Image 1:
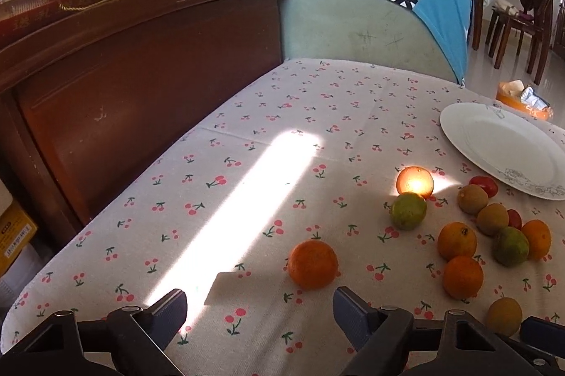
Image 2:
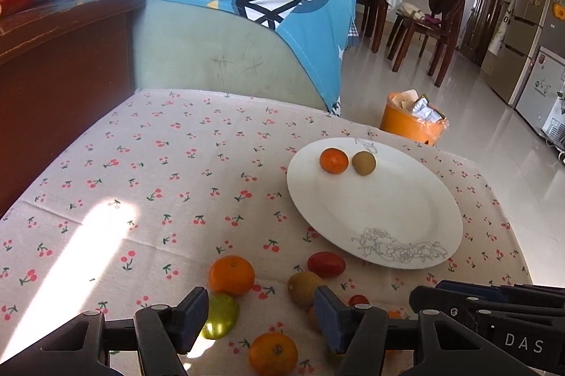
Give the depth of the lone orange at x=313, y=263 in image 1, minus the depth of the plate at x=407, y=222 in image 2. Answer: -4.7 inches.
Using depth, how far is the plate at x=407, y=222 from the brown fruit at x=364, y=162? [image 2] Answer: 3.4 inches.
